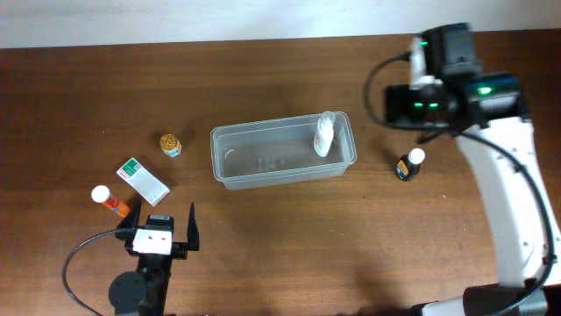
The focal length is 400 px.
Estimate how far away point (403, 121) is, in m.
0.634
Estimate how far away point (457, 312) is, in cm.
56.4
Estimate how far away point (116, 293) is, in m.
0.587
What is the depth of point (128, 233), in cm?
69.0
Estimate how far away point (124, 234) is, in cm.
68.9
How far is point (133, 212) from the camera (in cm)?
72.4
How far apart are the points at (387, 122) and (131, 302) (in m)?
0.481
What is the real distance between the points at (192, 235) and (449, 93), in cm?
47.5
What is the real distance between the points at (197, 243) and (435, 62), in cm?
49.1
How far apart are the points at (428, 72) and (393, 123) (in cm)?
13.6
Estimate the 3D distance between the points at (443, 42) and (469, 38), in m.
0.032
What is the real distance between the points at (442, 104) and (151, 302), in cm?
50.2
